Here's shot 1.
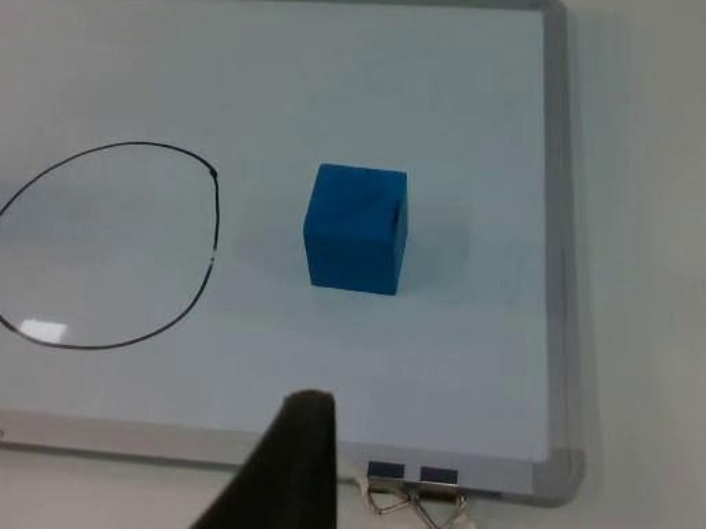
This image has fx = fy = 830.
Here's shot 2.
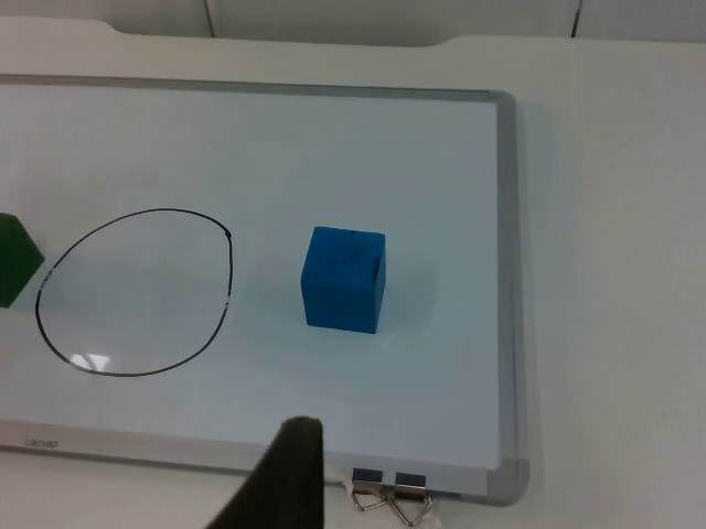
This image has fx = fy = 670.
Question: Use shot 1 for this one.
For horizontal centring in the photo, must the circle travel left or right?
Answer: Right.

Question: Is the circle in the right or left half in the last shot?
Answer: Left.

